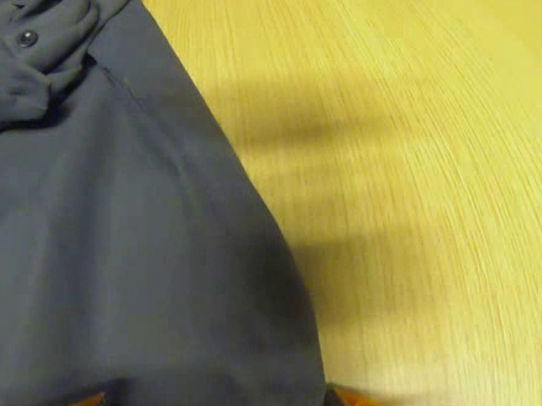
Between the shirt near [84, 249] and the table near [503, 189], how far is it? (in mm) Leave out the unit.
204
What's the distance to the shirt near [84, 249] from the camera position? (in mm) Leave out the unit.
169
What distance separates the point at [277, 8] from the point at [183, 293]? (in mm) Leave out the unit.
230
